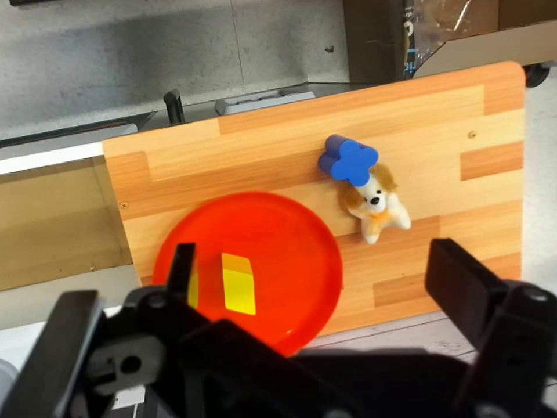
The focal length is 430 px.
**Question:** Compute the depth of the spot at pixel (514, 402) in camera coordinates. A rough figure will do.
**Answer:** 0.08 m.

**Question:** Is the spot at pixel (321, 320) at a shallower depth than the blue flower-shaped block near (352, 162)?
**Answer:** No.

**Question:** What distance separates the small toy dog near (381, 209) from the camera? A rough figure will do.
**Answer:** 0.38 m.

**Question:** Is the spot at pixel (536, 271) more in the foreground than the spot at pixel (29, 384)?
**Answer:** No.

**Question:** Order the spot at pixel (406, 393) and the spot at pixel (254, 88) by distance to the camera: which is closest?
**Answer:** The spot at pixel (406, 393).

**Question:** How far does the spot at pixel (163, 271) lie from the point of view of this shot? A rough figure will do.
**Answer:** 0.40 m.

